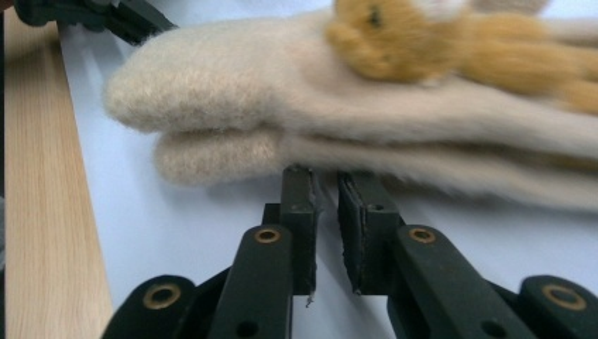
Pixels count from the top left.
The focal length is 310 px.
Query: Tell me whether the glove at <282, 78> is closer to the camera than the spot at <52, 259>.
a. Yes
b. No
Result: a.
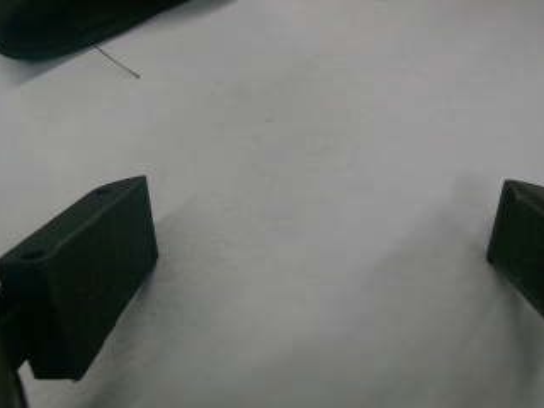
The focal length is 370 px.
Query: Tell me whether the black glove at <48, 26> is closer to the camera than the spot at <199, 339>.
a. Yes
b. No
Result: b.
